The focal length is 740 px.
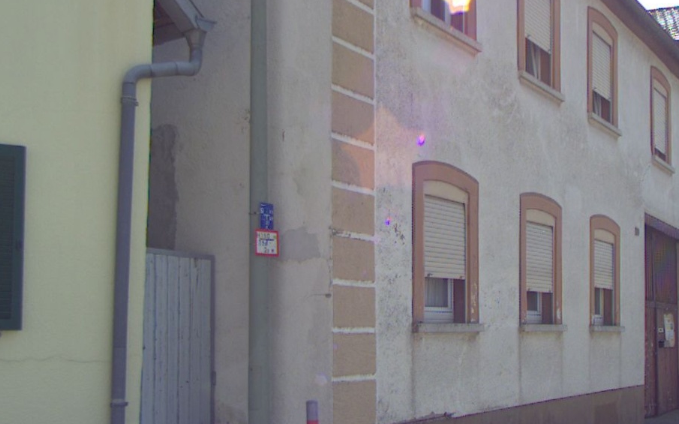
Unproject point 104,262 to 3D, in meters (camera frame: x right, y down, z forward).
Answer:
(-1.72, 0.36, 5.42)

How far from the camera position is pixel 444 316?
274 inches

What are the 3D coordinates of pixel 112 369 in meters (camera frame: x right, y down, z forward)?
(-1.65, 1.09, 5.29)

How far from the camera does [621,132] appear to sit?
1141cm

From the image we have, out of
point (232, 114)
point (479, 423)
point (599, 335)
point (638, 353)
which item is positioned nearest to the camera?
point (232, 114)

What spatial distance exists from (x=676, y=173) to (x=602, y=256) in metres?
4.19

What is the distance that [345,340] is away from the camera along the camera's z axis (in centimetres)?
583

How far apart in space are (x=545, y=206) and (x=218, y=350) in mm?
4600

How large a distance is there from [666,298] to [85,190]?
1182 centimetres

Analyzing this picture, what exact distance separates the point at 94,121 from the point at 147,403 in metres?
2.07

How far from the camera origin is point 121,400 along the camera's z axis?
5.35 meters

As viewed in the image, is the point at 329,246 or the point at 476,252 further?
the point at 476,252

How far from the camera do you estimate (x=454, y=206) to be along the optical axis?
7387 mm

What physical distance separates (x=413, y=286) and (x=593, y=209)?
4.64m

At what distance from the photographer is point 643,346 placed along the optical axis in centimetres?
1269

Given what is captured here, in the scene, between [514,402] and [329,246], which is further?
[514,402]

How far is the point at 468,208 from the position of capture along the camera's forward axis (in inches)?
295

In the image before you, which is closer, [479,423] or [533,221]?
[479,423]

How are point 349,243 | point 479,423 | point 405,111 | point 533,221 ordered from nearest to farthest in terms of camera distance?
point 349,243 → point 405,111 → point 479,423 → point 533,221

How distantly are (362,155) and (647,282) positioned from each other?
8.69 m

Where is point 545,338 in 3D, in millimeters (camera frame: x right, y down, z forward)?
(2486, 1457, 8775)

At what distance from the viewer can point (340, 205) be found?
19.4 ft

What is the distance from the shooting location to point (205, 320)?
625 cm
